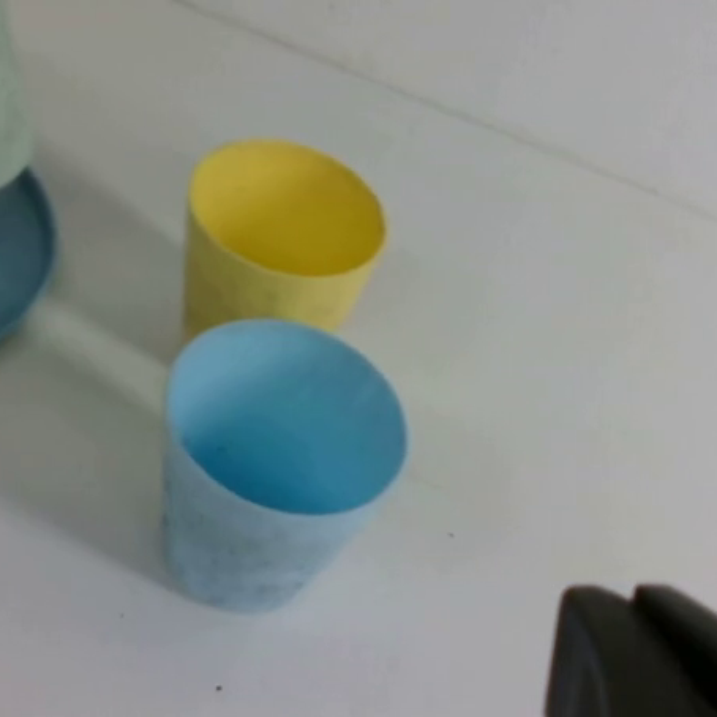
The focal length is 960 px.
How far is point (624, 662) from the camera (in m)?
0.094
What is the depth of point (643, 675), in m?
0.091
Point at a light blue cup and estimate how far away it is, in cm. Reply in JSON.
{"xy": [285, 422], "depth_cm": 34.7}
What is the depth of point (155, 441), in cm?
38.7
